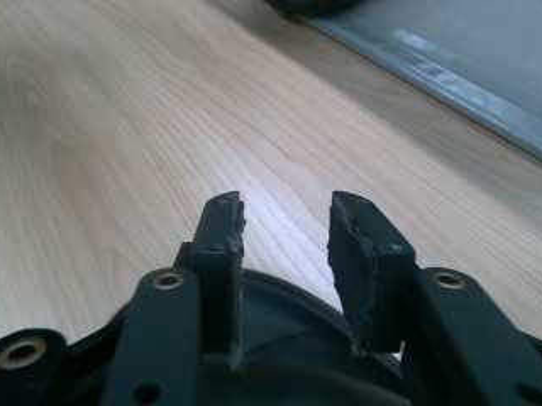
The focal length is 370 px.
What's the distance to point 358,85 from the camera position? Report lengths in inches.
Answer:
Somewhere near 11.0 in.
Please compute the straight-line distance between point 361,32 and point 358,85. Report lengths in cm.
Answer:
It comes to 5.8 cm.
